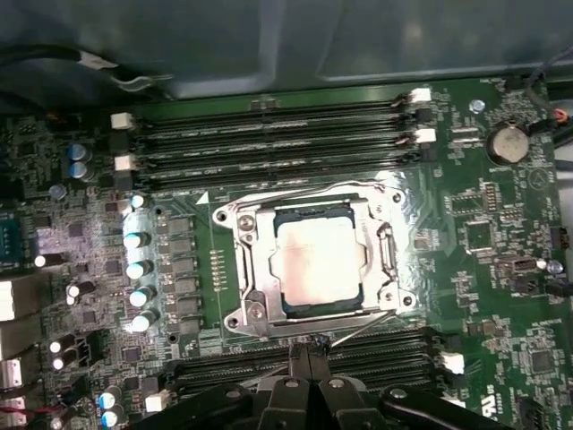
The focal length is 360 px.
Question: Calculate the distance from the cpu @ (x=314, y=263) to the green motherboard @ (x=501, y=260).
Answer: 10.8 cm

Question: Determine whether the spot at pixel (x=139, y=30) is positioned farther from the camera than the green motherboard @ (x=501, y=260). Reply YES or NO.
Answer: NO

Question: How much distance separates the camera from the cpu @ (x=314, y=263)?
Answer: 18.3 cm

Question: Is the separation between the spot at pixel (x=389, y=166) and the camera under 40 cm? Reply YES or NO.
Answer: YES

